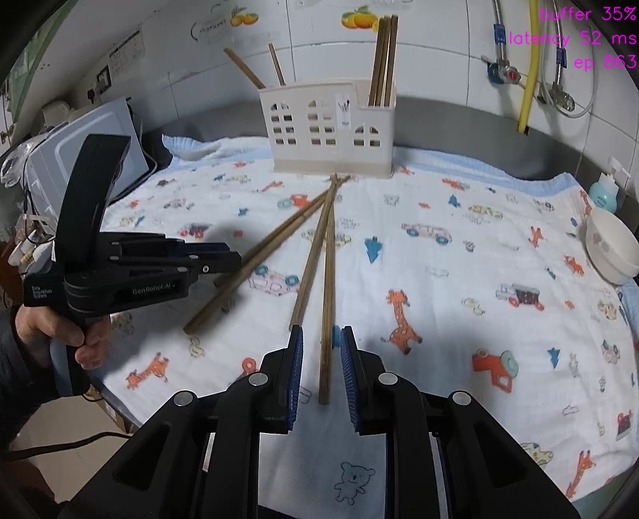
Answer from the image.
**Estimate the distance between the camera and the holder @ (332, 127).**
294 millimeters

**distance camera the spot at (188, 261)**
155 millimeters

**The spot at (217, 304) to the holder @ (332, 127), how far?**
265 millimeters

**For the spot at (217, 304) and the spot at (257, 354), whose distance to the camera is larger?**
the spot at (217, 304)

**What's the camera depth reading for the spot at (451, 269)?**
203 millimeters

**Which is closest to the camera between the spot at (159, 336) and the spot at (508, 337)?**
the spot at (508, 337)

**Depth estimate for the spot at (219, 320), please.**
188 millimeters

